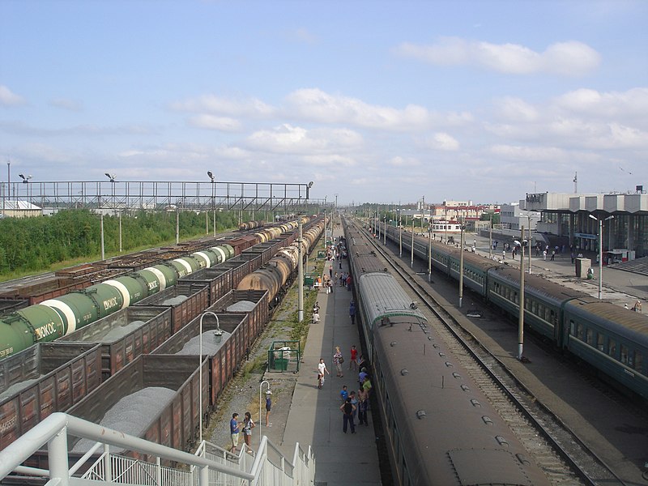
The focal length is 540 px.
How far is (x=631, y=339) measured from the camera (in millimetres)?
17172

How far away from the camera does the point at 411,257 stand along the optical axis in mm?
63688

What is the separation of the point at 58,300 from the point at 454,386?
16.6 meters

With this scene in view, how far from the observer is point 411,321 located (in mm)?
17797

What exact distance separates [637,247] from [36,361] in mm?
66082

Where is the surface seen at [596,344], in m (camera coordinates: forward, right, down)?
(19.73, 9.94, 3.71)

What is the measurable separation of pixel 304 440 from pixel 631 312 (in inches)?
511

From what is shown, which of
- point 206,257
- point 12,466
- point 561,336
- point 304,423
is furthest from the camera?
point 206,257

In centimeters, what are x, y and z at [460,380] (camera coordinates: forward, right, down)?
(1206, 304, 306)

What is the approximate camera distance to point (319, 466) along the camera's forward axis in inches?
561

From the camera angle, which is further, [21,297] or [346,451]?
[21,297]

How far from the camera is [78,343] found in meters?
17.7

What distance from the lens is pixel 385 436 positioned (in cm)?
1390

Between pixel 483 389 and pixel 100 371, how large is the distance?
13288mm

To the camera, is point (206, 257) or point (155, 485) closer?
point (155, 485)

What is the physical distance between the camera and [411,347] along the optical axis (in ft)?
47.3

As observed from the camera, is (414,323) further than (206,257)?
No

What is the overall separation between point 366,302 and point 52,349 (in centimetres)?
1179

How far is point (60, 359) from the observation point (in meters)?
17.7

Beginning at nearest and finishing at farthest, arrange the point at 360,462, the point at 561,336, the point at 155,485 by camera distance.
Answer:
the point at 155,485, the point at 360,462, the point at 561,336

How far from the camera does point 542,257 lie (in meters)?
72.8

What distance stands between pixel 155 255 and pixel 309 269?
67.0ft

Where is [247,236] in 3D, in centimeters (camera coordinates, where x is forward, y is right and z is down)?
(6419, -908, -82)
